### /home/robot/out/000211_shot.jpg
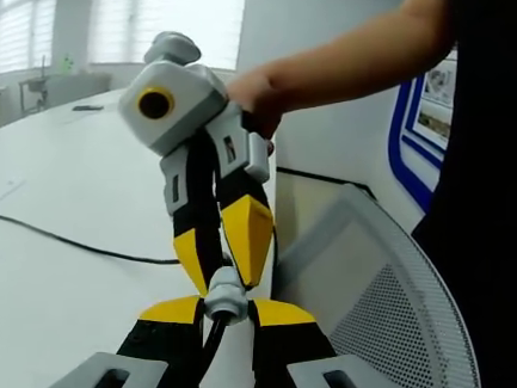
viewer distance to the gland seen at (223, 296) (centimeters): 11.4
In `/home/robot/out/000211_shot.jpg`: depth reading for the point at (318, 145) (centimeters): 243.7
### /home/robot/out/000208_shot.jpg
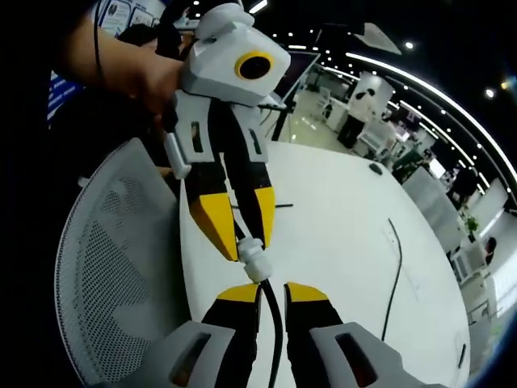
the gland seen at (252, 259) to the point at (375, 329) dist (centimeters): 37.1
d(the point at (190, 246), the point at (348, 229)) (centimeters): 39.3
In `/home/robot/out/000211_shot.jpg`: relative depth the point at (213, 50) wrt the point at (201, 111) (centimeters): 192.7
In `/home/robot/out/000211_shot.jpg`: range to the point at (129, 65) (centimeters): 219.5
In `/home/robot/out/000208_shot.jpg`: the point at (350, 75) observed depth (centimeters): 434.0
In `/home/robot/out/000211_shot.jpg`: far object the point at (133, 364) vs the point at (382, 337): point at (382, 337)
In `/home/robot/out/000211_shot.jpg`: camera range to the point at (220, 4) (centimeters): 187.1
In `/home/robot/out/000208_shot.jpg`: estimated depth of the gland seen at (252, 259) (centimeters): 11.1
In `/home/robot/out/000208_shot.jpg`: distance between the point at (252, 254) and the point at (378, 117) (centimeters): 337.0
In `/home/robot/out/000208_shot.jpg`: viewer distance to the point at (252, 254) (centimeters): 11.2
